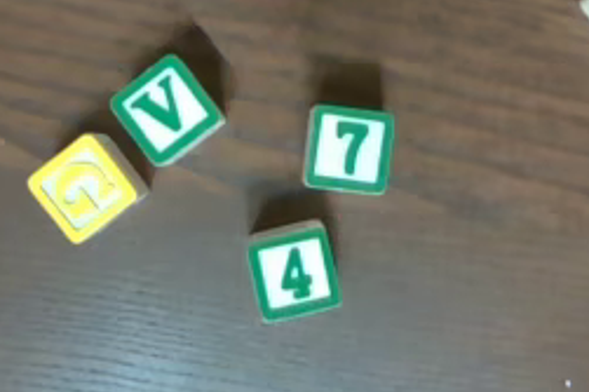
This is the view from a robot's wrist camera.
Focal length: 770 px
Judging by the image, which way, down or up, should the green cube at (165, 111) go to reach the yellow cube at (87, 186)? Down.
If the gripper fingers can only open to 0.069 m, is the green cube at (165, 111) too wide to fit between them? (Y/N) N.
To be horizontally centred in the wrist-camera photo, does the yellow cube at (87, 186) need to move right or left? Right.
